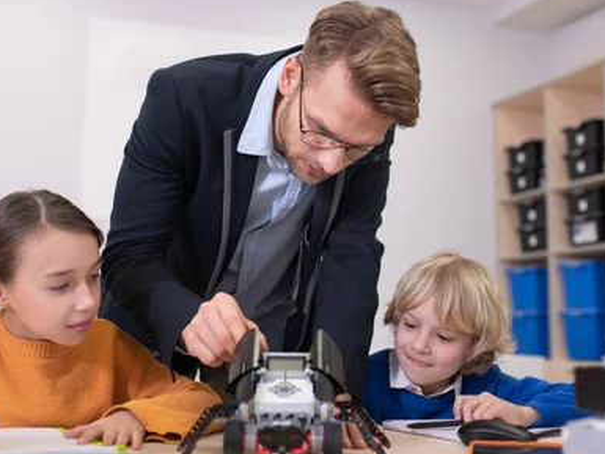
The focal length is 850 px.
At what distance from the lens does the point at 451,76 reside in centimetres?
469

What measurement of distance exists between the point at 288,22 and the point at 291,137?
3.18m

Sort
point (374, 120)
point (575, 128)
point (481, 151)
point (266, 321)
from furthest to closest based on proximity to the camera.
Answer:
point (481, 151) > point (575, 128) > point (266, 321) > point (374, 120)

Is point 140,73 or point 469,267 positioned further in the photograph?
point 140,73

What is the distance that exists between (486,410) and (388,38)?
23.4 inches

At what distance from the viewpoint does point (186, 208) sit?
154 centimetres

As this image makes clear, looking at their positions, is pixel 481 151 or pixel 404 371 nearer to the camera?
pixel 404 371

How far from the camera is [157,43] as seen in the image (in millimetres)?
4191

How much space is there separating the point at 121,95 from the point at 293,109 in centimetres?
293

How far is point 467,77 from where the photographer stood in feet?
15.5

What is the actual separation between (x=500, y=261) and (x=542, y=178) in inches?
21.0

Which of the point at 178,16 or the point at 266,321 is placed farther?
the point at 178,16

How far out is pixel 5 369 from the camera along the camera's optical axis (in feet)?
4.46

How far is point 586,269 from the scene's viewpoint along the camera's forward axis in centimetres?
387

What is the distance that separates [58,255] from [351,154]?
0.51 meters

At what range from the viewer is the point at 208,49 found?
426 centimetres

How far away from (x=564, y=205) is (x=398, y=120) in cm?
305

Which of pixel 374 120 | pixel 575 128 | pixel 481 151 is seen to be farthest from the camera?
pixel 481 151

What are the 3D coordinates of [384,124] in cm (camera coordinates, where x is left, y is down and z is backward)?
(-12, -15, -128)

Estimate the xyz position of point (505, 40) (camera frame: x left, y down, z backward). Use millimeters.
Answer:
(-1163, -1073, -4818)

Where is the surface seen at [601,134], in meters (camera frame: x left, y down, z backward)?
(-1.36, -0.42, -3.83)

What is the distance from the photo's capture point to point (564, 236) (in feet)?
13.4

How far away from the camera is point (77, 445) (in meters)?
1.04
